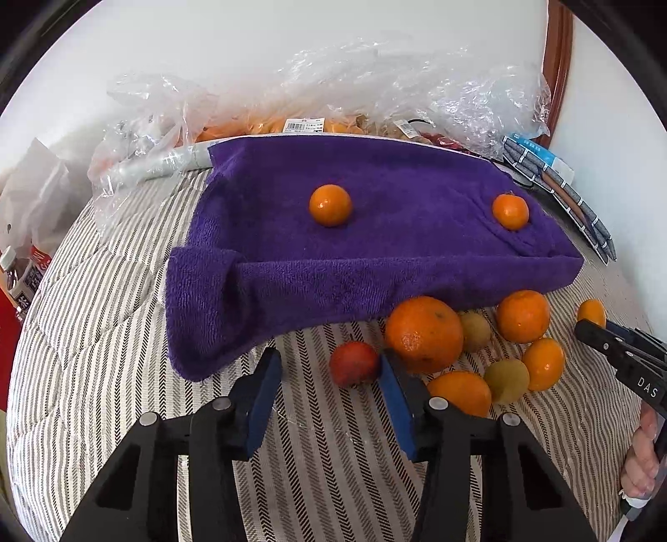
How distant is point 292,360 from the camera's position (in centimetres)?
12.6

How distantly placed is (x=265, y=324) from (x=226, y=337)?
0.91 inches

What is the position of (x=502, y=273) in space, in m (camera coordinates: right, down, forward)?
(0.112, -0.011, 0.139)

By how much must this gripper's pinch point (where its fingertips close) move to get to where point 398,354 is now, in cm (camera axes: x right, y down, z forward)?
(3.1, -0.6, -2.0)

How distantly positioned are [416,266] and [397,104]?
33.4 cm

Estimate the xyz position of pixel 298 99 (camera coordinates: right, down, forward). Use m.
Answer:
(-0.049, -0.291, 0.310)

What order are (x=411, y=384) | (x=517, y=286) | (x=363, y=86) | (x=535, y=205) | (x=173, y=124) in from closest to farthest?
1. (x=411, y=384)
2. (x=517, y=286)
3. (x=173, y=124)
4. (x=535, y=205)
5. (x=363, y=86)

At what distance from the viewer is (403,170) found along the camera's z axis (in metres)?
0.27

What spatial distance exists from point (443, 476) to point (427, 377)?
81 mm

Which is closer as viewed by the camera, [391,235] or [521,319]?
[521,319]

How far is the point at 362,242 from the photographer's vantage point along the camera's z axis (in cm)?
18.1

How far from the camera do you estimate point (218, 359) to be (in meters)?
0.11

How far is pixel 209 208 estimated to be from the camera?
0.14 meters

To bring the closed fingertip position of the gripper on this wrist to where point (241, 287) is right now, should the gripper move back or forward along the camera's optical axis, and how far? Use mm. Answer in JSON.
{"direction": "back", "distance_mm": 20}

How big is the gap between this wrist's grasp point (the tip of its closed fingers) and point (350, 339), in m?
0.01

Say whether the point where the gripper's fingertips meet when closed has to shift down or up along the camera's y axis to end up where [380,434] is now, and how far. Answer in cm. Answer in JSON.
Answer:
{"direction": "down", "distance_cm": 3.3}

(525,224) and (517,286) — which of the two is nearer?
(517,286)

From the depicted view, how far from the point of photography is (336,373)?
0.11 m

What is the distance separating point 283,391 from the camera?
0.378ft

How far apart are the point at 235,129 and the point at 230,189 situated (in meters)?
0.23

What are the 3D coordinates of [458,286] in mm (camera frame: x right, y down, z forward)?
(75, -2, 136)

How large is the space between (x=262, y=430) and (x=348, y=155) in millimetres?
268

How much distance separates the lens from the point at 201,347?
0.333 feet

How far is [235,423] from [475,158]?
383 mm

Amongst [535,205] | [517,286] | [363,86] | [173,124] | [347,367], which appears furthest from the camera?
[363,86]

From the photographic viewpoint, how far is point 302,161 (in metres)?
0.24

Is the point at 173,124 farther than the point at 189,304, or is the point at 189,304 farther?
the point at 173,124
